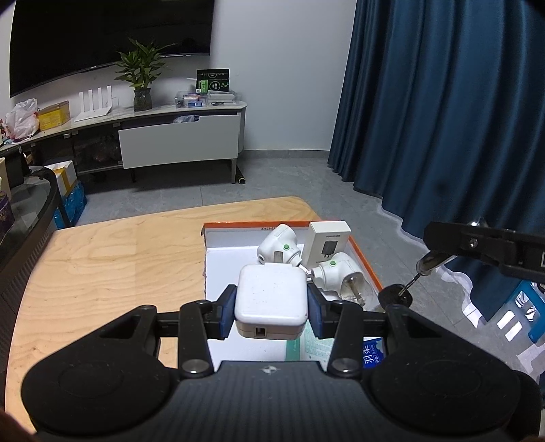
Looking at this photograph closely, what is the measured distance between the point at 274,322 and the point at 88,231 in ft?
1.543

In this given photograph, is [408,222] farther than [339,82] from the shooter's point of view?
No

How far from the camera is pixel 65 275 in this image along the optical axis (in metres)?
0.315

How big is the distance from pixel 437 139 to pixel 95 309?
1313mm

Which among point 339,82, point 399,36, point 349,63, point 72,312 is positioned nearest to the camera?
point 72,312

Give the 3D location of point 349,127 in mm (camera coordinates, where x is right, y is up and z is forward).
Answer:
(504, 684, 1498)

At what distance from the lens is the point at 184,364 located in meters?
0.061

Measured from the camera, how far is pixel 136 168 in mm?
1477

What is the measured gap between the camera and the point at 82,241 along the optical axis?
38.5 centimetres

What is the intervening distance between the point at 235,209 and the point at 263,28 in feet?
4.523

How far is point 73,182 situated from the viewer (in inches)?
39.41

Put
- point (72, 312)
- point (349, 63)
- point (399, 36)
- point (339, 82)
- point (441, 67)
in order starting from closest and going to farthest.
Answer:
1. point (72, 312)
2. point (441, 67)
3. point (399, 36)
4. point (349, 63)
5. point (339, 82)

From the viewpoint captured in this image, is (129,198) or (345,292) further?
(129,198)

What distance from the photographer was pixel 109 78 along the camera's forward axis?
1.064 meters

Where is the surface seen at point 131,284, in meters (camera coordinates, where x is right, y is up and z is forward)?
(-0.208, -0.077, 0.330)

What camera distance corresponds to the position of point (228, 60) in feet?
4.170

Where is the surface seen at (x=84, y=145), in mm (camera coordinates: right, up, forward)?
(-993, 465, 1024)

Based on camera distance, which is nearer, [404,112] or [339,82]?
[404,112]

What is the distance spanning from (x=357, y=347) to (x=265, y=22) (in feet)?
5.619

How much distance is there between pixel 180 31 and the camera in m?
1.022

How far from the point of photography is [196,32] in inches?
41.77

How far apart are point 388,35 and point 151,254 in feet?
5.149

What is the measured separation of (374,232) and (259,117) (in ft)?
3.436
